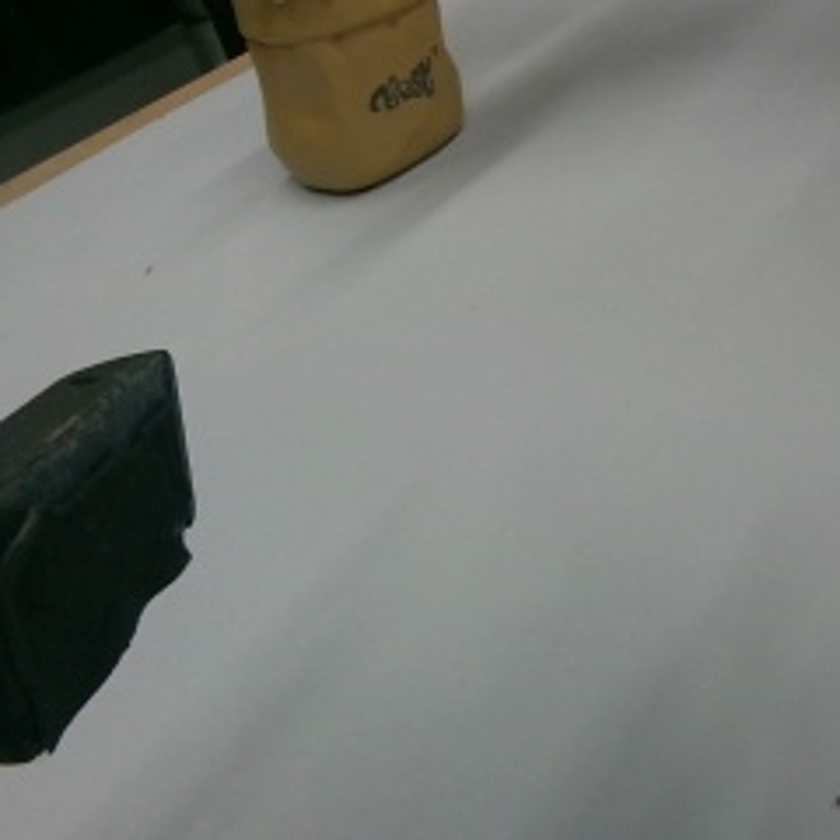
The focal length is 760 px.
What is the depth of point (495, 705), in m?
0.146
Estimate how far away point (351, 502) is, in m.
0.191
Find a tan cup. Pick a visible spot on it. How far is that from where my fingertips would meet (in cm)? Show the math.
Where the fingertips would meet: at (543, 433), depth ~ 11.2 cm
Tan cup: at (358, 78), depth ~ 28.2 cm
Ahead = object depth - fingertip depth = 28.2 - 11.2 = 17.0 cm
Right of the fingertips ~ -5.4 cm
Down from the fingertips ~ -12.9 cm
Total distance = sqrt(ahead**2 + right**2 + down**2) = sqrt(17.0**2 + (-5.4)**2 + (-12.9)**2) = 22.0 cm
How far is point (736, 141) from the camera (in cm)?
28.3
